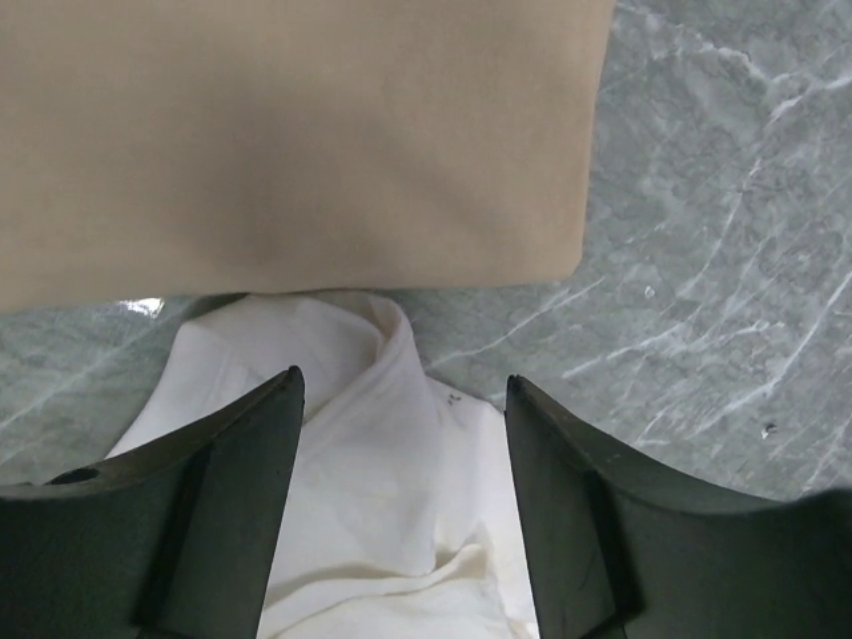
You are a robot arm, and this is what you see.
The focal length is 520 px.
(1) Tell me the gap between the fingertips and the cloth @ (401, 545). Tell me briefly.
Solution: Distance from the fingertips to the cloth @ (401, 545): 153 millimeters.
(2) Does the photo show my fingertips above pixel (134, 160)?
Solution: No.
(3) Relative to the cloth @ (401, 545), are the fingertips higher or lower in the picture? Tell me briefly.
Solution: In the picture, the fingertips appear higher than the cloth @ (401, 545).
